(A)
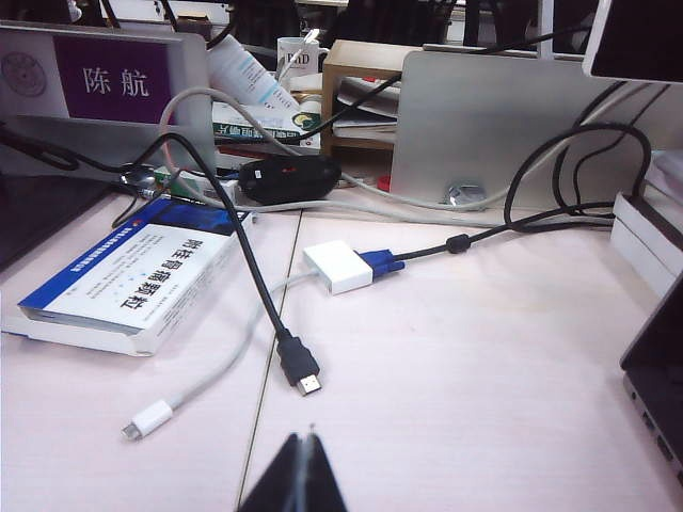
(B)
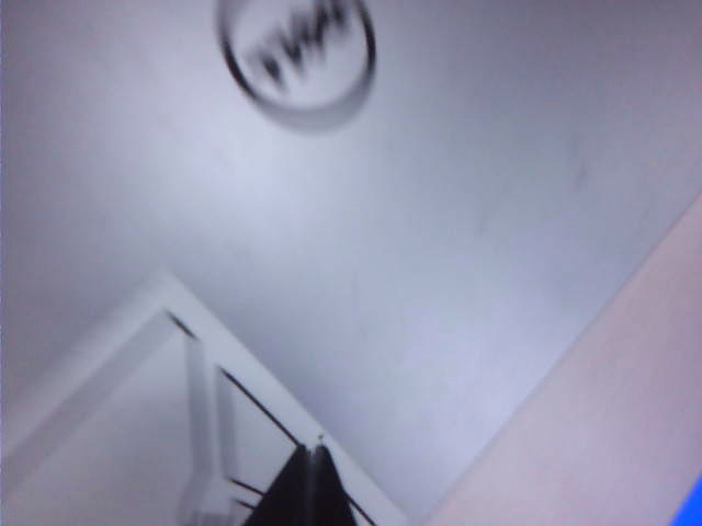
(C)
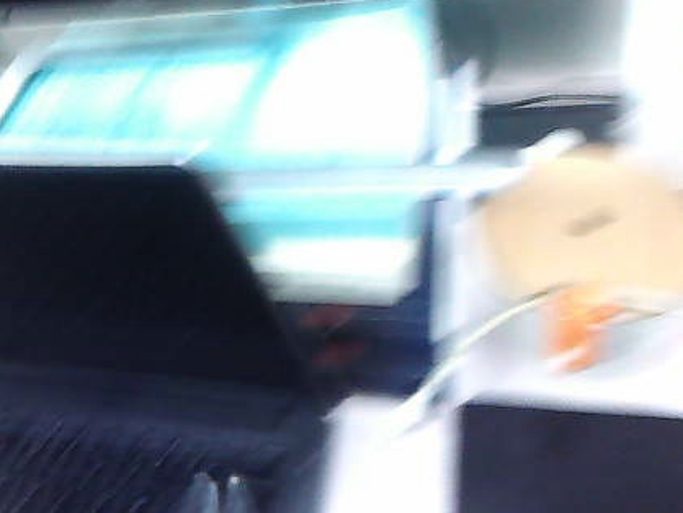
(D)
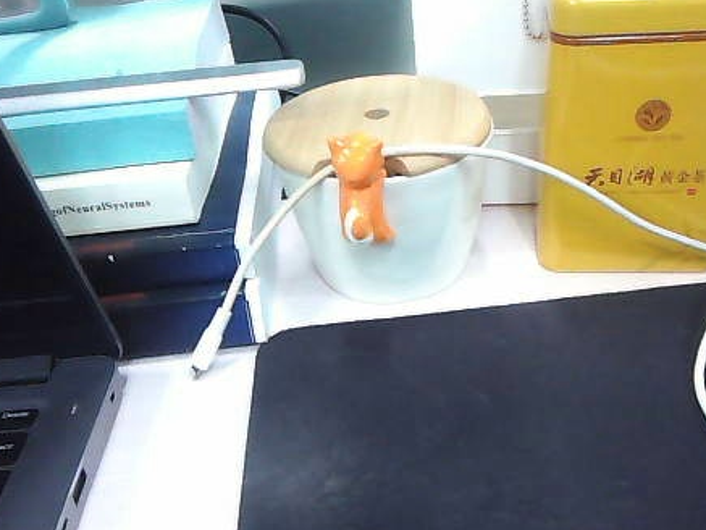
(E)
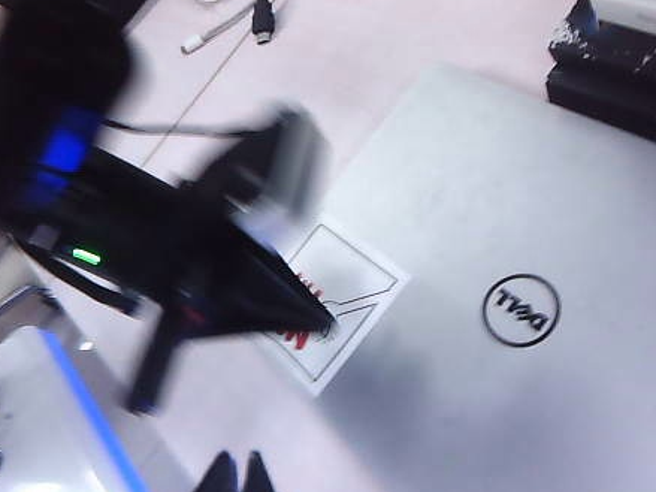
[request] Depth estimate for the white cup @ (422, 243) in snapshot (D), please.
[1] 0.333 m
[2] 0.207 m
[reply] [1] 0.333 m
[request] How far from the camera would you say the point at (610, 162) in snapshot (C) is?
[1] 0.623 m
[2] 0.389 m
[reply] [2] 0.389 m
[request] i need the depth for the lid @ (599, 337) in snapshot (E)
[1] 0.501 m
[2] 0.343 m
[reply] [2] 0.343 m
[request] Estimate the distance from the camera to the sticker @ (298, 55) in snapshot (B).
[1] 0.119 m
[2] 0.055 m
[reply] [1] 0.119 m
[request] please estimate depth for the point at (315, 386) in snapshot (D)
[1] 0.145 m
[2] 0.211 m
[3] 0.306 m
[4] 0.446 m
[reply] [3] 0.306 m
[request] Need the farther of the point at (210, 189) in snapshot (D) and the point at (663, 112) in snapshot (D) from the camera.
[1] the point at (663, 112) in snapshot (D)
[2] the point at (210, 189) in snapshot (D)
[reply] [2] the point at (210, 189) in snapshot (D)
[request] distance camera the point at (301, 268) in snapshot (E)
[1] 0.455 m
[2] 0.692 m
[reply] [1] 0.455 m
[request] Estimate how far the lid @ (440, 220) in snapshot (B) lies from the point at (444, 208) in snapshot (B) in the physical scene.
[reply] 0.003 m.
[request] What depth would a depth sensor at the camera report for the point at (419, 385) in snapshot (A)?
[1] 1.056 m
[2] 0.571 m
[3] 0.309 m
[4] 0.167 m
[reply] [3] 0.309 m
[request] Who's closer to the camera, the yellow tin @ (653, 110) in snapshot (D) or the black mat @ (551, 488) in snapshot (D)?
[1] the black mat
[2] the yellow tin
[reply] [1] the black mat
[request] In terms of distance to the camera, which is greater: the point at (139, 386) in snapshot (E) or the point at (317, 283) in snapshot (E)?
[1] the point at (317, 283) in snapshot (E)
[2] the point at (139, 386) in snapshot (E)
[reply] [1] the point at (317, 283) in snapshot (E)
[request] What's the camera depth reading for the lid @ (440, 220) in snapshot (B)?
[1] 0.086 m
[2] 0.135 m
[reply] [2] 0.135 m
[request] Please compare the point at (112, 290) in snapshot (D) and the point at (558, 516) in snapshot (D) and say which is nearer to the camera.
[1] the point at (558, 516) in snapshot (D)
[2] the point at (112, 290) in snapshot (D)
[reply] [1] the point at (558, 516) in snapshot (D)
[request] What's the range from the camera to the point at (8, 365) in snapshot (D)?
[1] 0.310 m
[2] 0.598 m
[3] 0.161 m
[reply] [1] 0.310 m
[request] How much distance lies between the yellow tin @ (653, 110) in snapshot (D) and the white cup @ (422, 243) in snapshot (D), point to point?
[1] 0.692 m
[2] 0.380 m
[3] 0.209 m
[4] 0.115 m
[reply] [4] 0.115 m
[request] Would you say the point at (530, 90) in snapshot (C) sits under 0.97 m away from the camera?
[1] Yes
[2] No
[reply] [1] Yes
